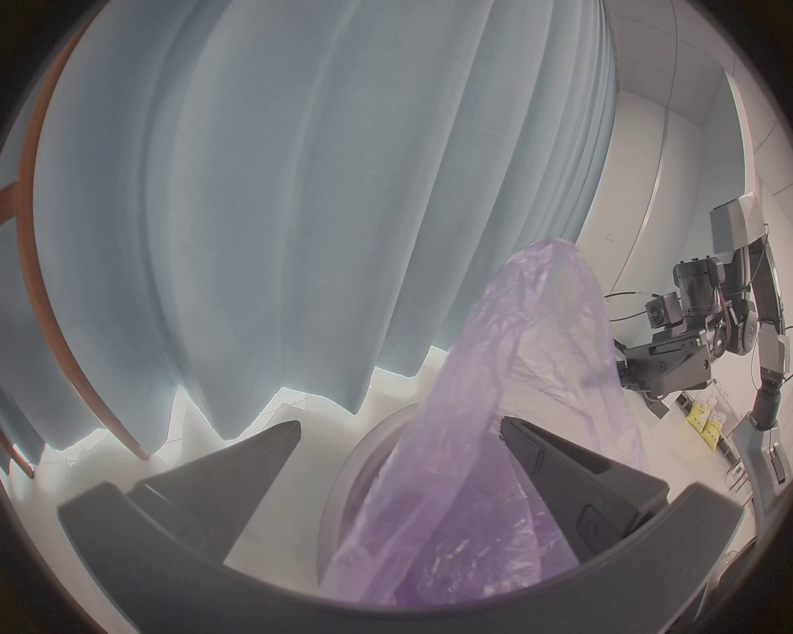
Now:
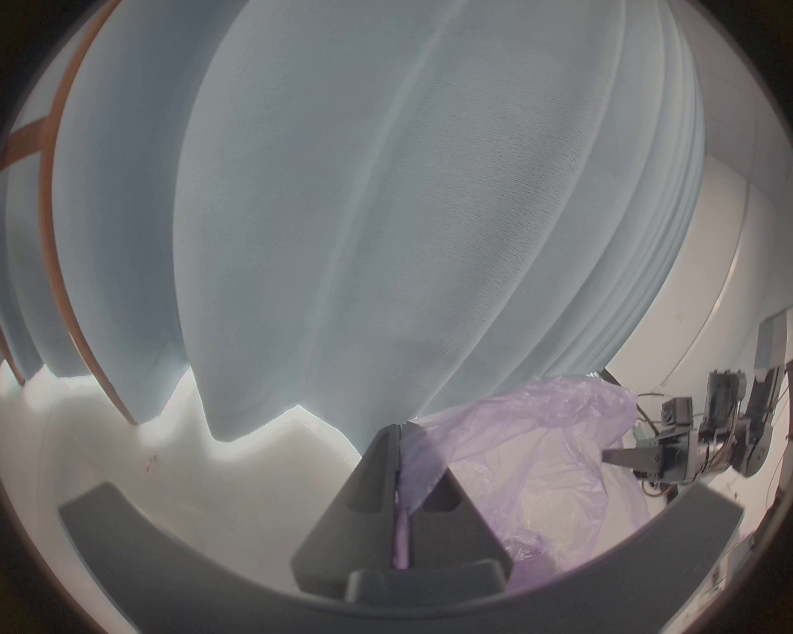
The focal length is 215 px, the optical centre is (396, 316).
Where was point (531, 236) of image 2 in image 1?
[420, 195]
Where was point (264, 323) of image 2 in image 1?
[240, 314]
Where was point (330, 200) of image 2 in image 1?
[267, 205]
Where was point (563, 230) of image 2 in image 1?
[457, 182]
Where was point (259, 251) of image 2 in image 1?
[226, 256]
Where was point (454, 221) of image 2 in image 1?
[362, 199]
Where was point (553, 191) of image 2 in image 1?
[430, 159]
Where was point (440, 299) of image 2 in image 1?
[367, 258]
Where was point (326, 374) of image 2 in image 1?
[297, 349]
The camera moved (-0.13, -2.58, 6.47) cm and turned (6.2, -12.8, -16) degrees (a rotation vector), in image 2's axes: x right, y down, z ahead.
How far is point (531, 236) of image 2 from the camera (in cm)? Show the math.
Match in image 1: (420, 195)
Lens distortion: too large to triangulate
Depth ≈ 14.9 cm
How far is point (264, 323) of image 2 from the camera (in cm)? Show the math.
Match in image 1: (240, 314)
Lens distortion: too large to triangulate
Depth ≈ 17.4 cm
